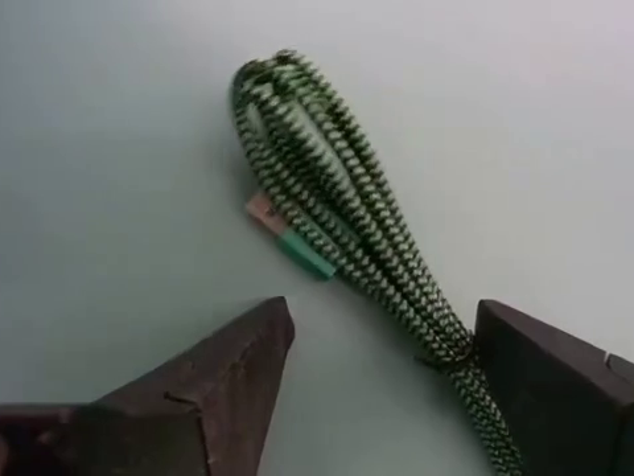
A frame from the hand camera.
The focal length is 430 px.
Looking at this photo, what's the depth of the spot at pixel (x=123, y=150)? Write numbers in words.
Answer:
Four inches.
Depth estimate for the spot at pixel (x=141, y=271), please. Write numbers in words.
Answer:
Four inches.
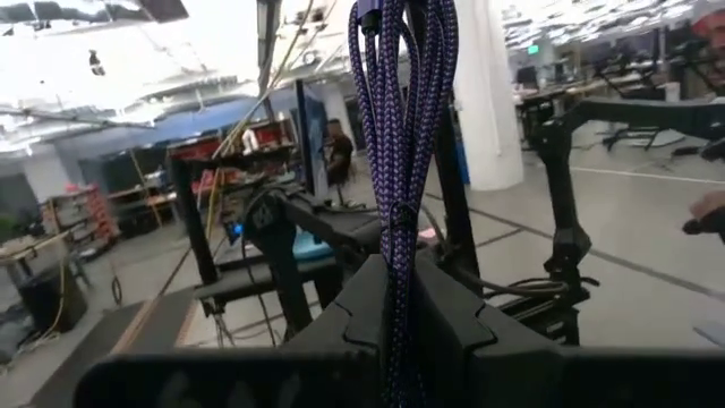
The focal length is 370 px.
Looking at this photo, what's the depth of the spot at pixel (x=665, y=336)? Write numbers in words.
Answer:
Seventy-two inches.
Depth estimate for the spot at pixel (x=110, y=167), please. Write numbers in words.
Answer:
One hundred ninety-eight inches.
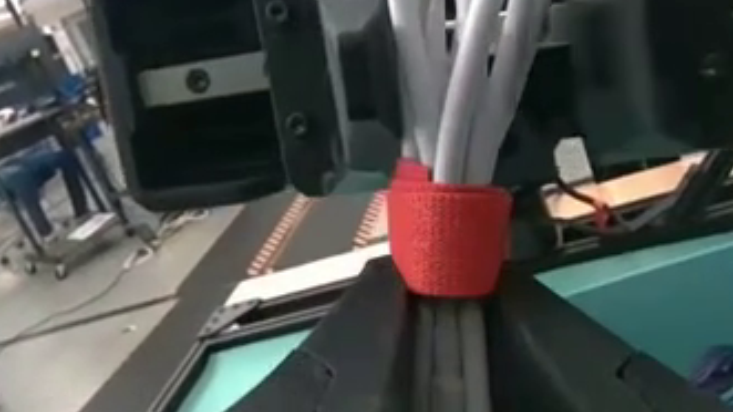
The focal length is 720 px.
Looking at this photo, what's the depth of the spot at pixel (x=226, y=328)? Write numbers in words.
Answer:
Thirty-two inches.
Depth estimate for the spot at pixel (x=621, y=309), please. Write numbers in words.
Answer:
Nineteen inches.
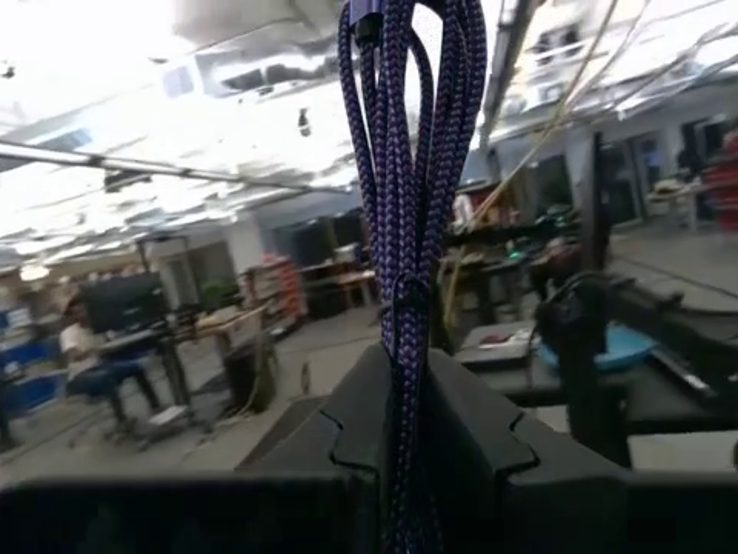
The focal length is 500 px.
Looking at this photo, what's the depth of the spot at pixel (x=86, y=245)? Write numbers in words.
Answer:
Two hundred eight inches.
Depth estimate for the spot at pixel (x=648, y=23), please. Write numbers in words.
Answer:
One hundred ninety inches.
